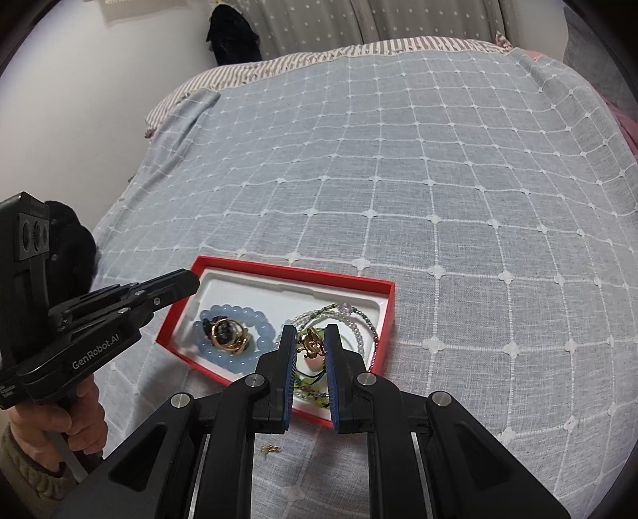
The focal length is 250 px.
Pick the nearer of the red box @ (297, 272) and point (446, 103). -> the red box @ (297, 272)
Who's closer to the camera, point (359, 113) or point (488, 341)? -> point (488, 341)
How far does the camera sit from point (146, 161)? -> 707 mm
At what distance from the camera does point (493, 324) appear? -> 159 mm
